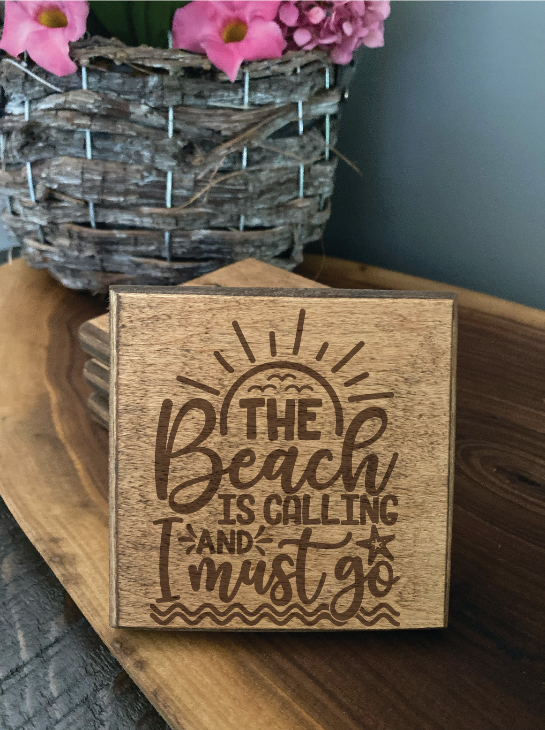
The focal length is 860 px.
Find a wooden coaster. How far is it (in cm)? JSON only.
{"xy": [279, 458], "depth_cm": 25.4}
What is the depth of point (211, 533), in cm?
25.4
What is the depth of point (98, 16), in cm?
34.7
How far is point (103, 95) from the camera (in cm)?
34.1
